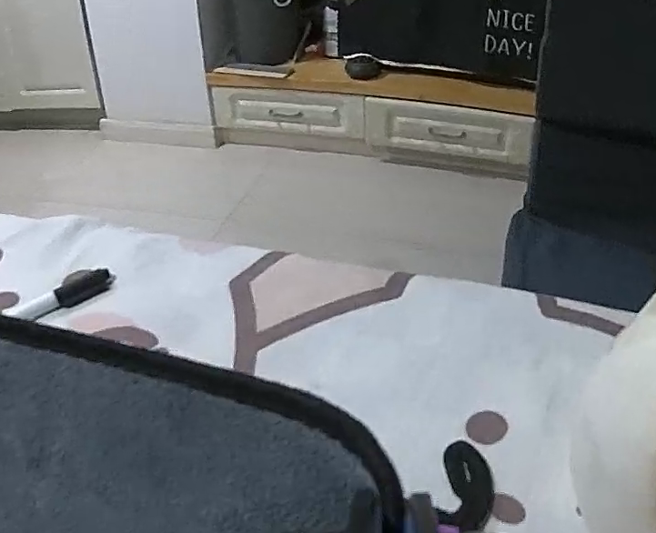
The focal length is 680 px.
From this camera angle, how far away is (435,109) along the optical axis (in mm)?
1872

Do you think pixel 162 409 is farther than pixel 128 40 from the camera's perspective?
No

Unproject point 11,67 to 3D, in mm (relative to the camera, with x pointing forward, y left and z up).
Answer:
(2309, 1209, 780)

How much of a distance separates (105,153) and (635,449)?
89.02 inches

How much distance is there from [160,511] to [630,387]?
16.6cm

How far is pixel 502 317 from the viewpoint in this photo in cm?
35.9

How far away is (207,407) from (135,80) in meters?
2.176

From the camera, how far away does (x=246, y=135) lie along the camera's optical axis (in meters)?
2.155

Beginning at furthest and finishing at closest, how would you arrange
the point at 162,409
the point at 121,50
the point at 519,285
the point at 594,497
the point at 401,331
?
the point at 121,50, the point at 519,285, the point at 401,331, the point at 594,497, the point at 162,409

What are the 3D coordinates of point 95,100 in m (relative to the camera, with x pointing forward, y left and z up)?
(2.276, 0.833, 0.604)

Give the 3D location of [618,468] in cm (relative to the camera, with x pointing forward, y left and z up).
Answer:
(21.9, -10.4, -7.1)

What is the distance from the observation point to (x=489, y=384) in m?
0.322

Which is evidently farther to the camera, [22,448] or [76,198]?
[76,198]

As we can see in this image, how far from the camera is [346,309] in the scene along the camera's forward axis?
0.372 meters

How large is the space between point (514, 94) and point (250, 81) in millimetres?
785

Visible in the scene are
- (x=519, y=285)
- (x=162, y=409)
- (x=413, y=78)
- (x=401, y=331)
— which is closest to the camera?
(x=162, y=409)

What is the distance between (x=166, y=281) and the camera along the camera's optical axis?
402 mm

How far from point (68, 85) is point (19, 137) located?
0.346 metres

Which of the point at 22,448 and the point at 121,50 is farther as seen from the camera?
the point at 121,50

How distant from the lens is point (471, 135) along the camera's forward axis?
1.873 m

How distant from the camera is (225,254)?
0.419 m

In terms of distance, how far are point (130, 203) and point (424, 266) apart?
0.907 metres

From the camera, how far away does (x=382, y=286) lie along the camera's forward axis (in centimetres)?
38.5
